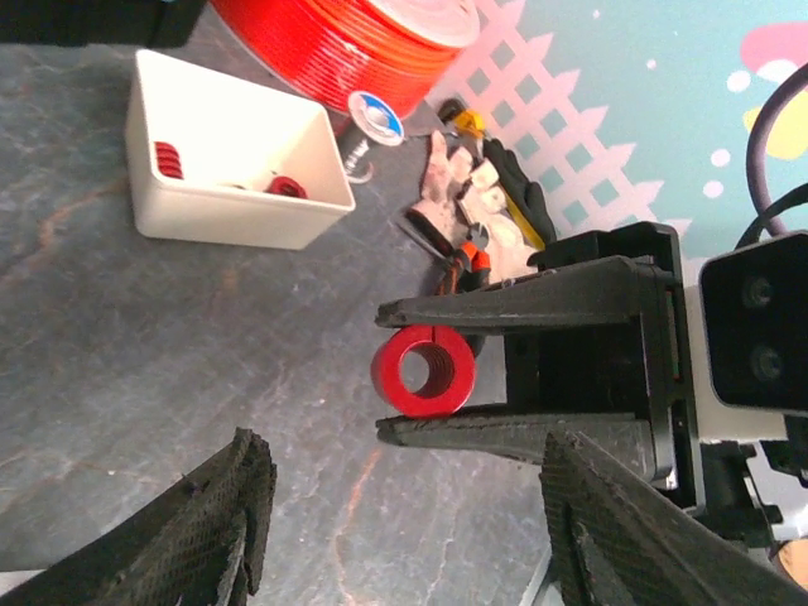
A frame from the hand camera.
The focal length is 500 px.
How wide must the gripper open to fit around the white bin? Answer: ~0.150 meters.
